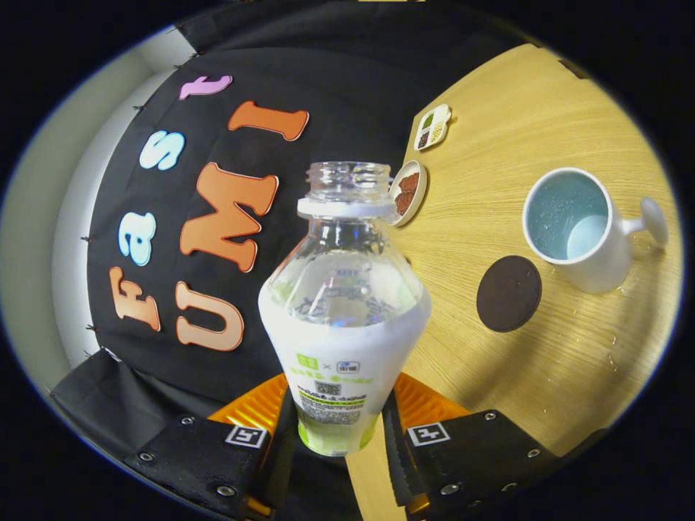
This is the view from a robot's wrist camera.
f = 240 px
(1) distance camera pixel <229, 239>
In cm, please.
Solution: 69.0 cm
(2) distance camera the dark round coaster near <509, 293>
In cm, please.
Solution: 24.1 cm
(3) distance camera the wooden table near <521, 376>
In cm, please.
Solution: 17.4 cm
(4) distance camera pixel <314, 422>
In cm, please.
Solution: 9.7 cm
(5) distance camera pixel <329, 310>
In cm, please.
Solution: 6.9 cm
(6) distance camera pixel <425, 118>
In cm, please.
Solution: 58.4 cm
